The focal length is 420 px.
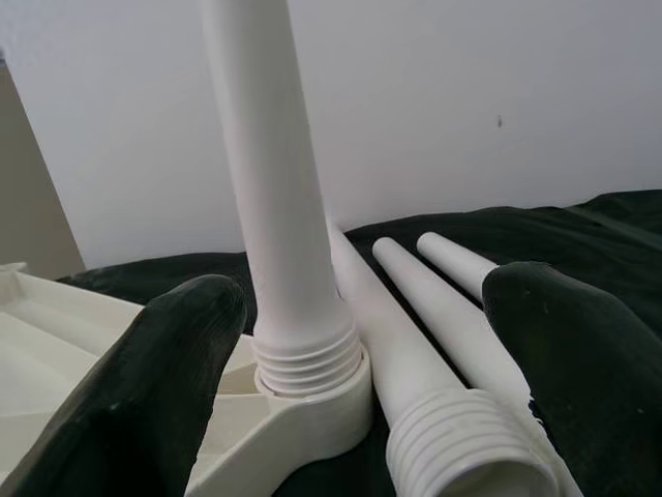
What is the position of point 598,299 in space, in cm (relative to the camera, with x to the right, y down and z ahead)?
(4.6, 1.0, 7.1)

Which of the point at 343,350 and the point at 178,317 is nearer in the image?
the point at 178,317

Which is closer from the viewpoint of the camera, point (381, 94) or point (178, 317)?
point (178, 317)

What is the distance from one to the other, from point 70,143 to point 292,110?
17.83 inches

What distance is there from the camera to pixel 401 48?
0.43 meters

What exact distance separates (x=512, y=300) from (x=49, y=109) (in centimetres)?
56.2

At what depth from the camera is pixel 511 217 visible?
448 millimetres

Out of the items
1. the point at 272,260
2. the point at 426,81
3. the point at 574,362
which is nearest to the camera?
the point at 574,362

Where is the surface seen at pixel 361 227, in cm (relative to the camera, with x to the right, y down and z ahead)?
(3.5, -1.8, 48.1)

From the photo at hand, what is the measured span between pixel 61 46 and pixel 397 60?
36.8cm

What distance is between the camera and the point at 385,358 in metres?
0.20

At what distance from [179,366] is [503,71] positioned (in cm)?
46.9

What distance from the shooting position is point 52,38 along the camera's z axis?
0.46 meters

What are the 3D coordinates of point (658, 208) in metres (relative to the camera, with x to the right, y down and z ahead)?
(0.343, -0.035, 0.434)

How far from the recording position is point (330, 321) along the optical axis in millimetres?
176

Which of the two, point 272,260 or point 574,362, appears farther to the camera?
point 272,260

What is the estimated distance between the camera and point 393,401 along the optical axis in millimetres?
170

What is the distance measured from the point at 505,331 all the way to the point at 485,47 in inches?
16.65

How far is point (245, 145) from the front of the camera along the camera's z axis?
15.6 centimetres

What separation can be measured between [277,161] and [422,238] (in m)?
0.29

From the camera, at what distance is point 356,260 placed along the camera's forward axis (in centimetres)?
37.8

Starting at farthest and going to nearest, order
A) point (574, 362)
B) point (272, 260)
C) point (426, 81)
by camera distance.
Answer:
point (426, 81) > point (272, 260) > point (574, 362)

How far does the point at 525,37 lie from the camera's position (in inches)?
16.79
